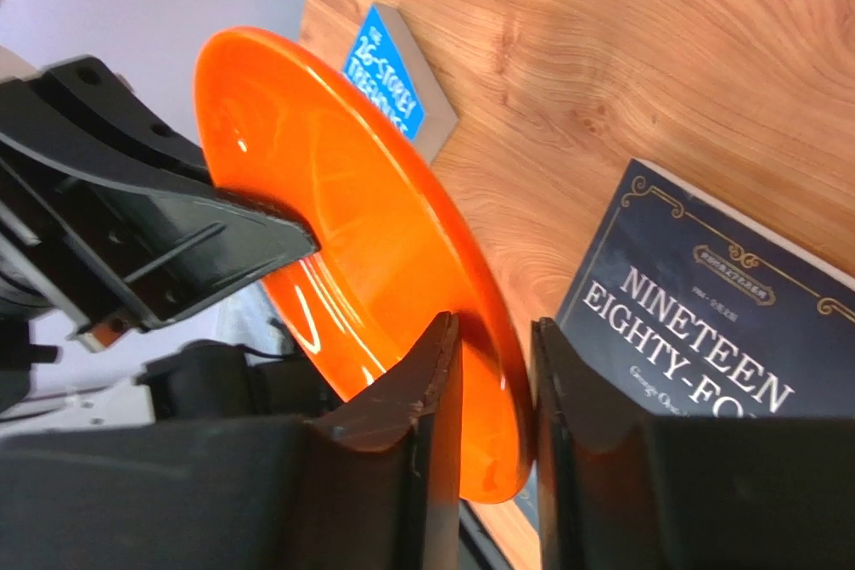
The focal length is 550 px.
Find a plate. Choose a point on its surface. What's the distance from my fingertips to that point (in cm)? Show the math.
Where the fingertips would meet: at (498, 329), depth ≈ 14.9 cm
Plate: at (334, 205), depth ≈ 17.6 cm
Forward = object depth − fingertip depth = 17.6 − 14.9 = 2.7 cm
Right of the fingertips ≈ -5.3 cm
Down from the fingertips ≈ -3.7 cm
Straight-line distance = √(forward² + right² + down²) = √(2.7² + (-5.3)² + (-3.7)²) = 7.0 cm
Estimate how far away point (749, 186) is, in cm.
23.8
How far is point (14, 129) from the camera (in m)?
0.179
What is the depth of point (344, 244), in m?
0.187
